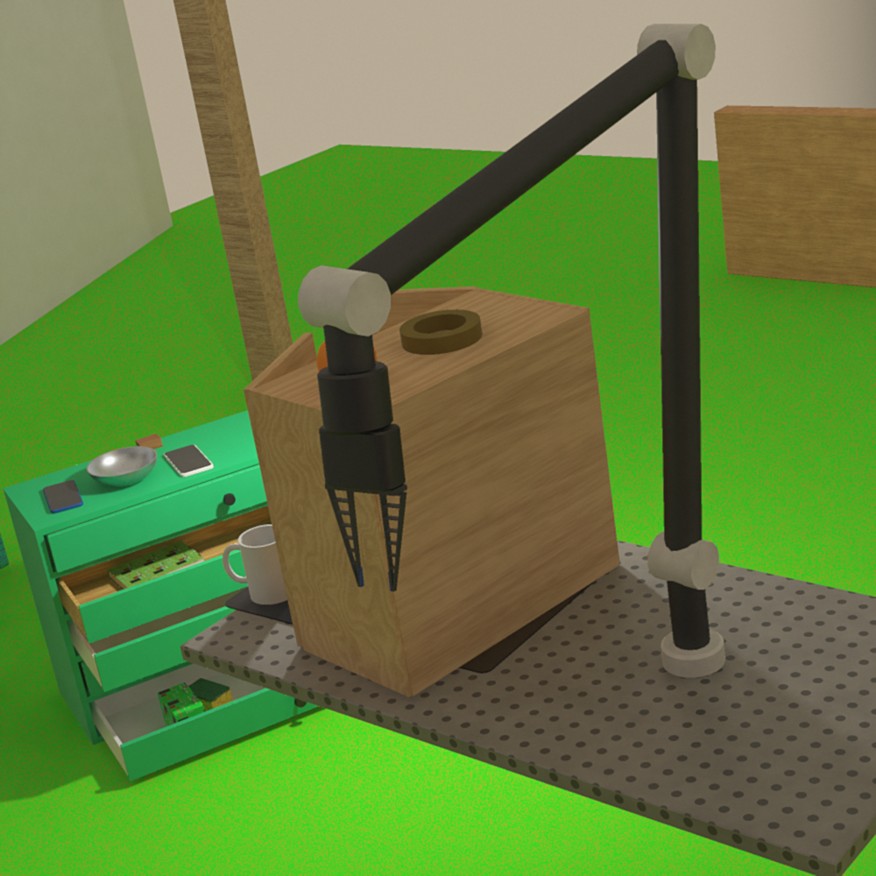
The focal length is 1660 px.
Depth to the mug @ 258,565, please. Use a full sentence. Looking through the camera, the mug @ 258,565 is about 8.3 feet away.
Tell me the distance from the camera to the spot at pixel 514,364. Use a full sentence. The distance from the camera to the spot at pixel 514,364 comes out to 7.4 feet.
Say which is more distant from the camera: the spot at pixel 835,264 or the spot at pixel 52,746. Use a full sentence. When the spot at pixel 835,264 and the spot at pixel 52,746 are compared by camera distance, the farther is the spot at pixel 835,264.
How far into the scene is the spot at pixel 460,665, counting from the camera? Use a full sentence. Relative to the camera, the spot at pixel 460,665 sits at a depth of 7.6 feet.
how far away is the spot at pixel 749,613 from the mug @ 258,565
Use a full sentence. Going straight from the mug @ 258,565 to the spot at pixel 749,613 covers 2.4 feet.
